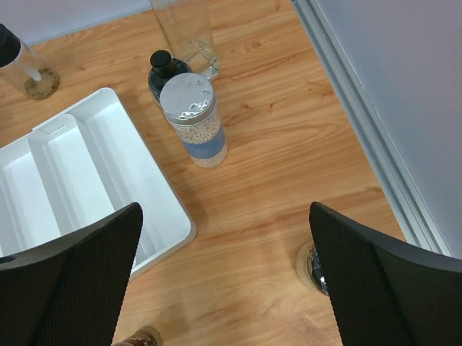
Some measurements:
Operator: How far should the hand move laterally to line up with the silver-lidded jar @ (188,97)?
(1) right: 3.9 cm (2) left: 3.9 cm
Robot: 2
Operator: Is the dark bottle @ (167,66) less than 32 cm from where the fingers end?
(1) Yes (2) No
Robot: 1
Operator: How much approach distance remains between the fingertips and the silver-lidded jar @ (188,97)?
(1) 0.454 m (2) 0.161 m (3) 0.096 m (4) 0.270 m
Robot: 2
